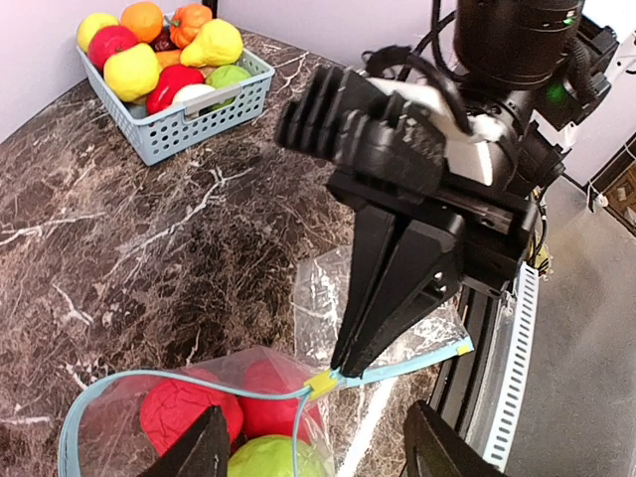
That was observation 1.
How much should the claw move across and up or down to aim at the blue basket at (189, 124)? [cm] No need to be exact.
16 left and 6 up
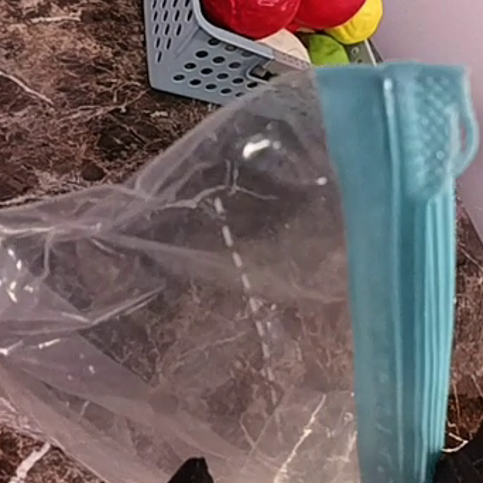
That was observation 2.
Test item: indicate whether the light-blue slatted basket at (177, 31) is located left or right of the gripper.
left
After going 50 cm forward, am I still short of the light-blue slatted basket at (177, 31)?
No
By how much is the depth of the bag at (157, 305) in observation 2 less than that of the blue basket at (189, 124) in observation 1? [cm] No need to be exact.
11
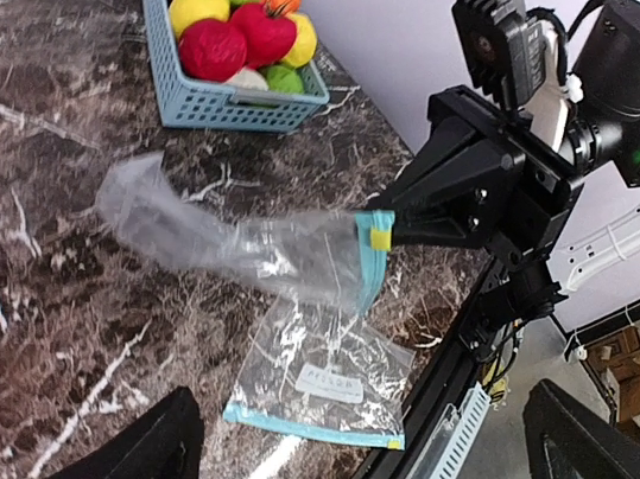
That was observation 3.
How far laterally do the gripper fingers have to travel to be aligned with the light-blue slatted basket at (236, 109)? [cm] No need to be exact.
14 left
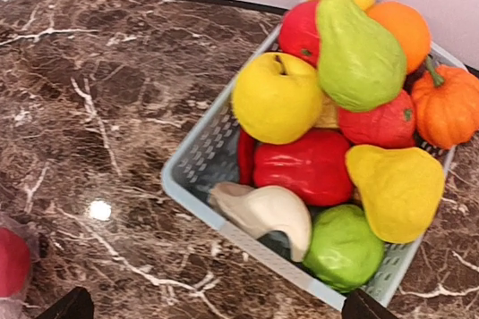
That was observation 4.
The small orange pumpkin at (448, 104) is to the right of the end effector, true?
Yes
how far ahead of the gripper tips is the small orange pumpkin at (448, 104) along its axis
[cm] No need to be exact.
14
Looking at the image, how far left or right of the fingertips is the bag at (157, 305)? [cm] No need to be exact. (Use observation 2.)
10 left
